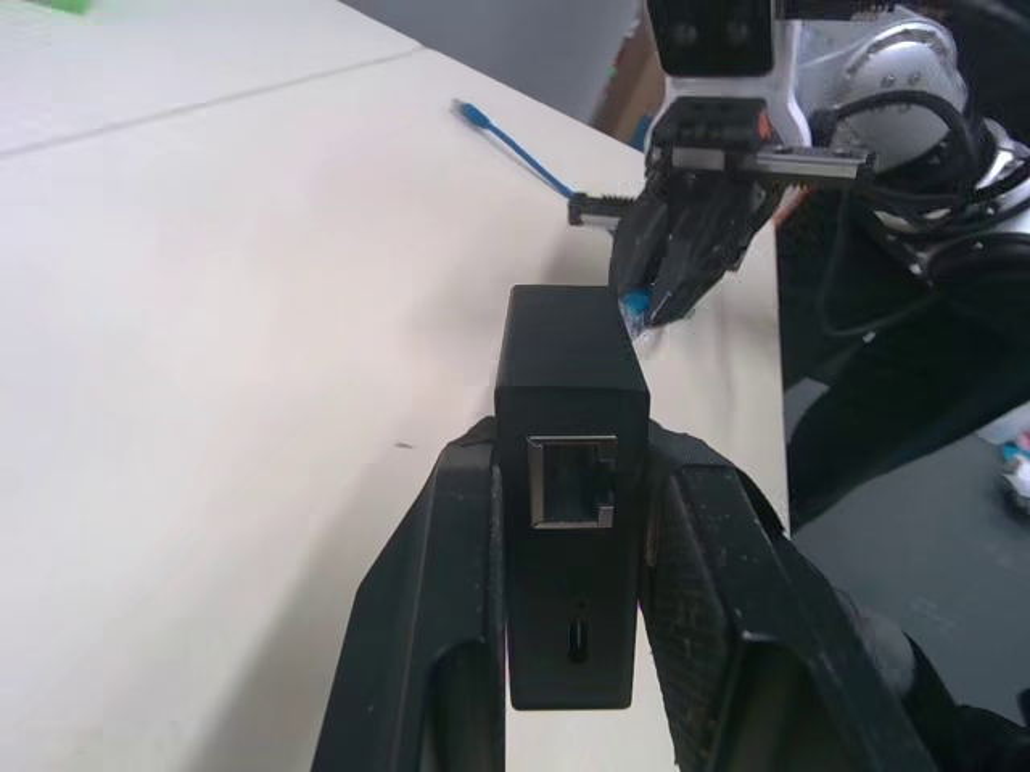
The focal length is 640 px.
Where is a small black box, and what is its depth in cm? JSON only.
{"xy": [570, 398], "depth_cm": 7.8}
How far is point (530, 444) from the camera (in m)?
0.08
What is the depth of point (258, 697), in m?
0.15
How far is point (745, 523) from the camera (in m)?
0.07
